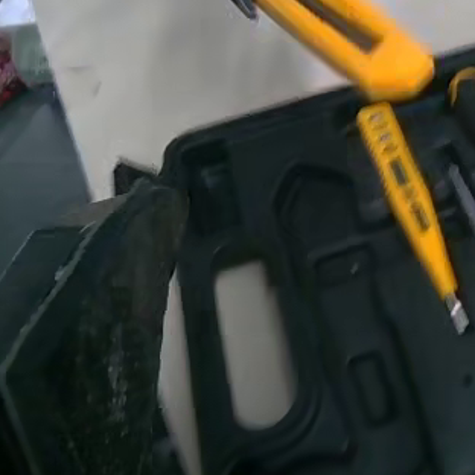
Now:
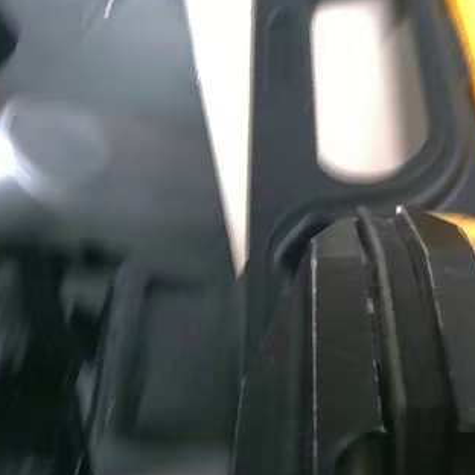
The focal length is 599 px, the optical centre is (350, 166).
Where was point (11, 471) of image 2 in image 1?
out of view
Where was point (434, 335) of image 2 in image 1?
out of view
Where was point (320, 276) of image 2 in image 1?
out of view
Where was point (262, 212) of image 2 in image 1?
[206, 456]
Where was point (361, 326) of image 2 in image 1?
out of view
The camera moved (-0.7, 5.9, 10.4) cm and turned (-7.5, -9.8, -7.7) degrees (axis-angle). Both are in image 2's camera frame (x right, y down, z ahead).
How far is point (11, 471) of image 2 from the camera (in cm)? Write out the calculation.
Same point in image 1: out of view, so can't triangulate
Depth by eye ≈ 21.7 cm
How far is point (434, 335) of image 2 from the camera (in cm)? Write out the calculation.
Same point in image 1: out of view, so can't triangulate
Depth by eye ≈ 6.5 cm
